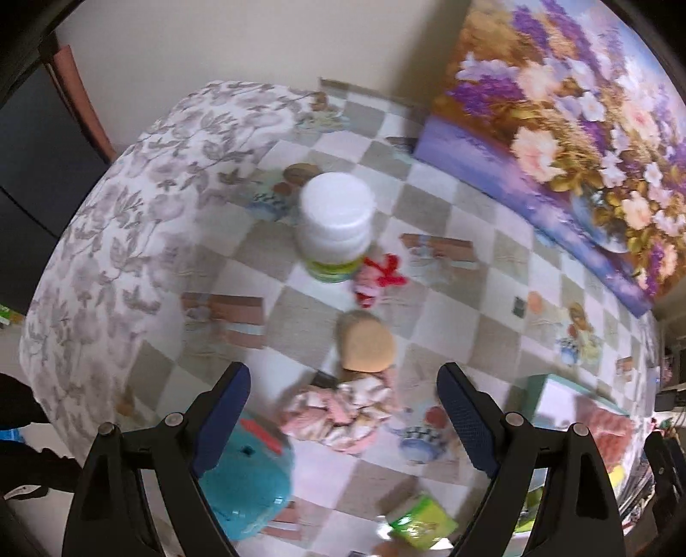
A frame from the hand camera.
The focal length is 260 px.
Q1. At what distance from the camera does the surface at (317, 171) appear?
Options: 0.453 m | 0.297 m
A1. 0.297 m

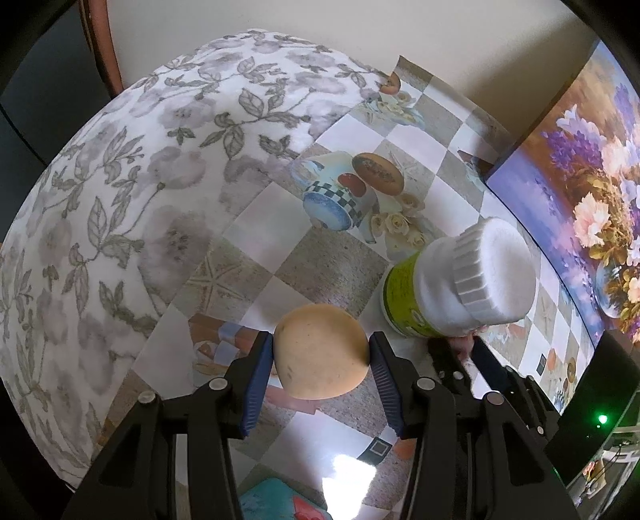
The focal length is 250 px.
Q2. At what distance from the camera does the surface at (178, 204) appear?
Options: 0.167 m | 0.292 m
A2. 0.167 m

